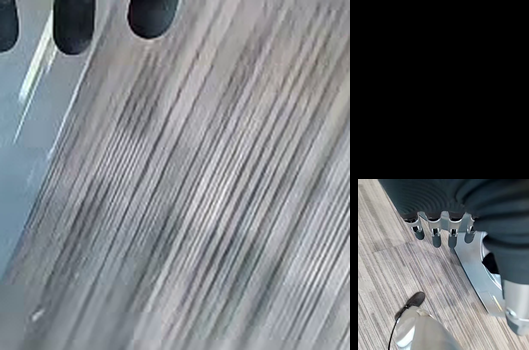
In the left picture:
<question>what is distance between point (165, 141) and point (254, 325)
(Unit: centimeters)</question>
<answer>I'd say 17.2 centimeters.</answer>
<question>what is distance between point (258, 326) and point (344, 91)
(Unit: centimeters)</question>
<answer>I'd say 20.4 centimeters.</answer>
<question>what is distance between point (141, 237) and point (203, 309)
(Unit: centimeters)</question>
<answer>I'd say 8.0 centimeters.</answer>
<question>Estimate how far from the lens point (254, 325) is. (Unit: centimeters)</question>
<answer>Depth: 49.0 centimeters.</answer>
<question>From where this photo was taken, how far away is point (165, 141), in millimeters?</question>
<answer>The depth is 502 millimeters.</answer>
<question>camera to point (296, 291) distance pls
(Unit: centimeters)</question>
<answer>48.9 centimeters, roughly.</answer>
